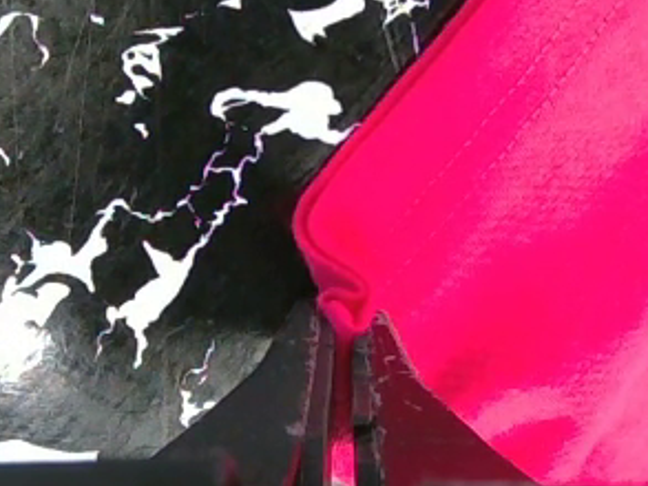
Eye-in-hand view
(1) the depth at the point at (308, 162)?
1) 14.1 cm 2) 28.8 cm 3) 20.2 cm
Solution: 1
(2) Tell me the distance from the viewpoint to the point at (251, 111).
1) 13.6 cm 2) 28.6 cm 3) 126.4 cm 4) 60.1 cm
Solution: 1
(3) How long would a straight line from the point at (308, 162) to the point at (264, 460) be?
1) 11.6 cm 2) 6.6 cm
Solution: 2
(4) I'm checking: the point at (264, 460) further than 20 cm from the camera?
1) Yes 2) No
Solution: 2
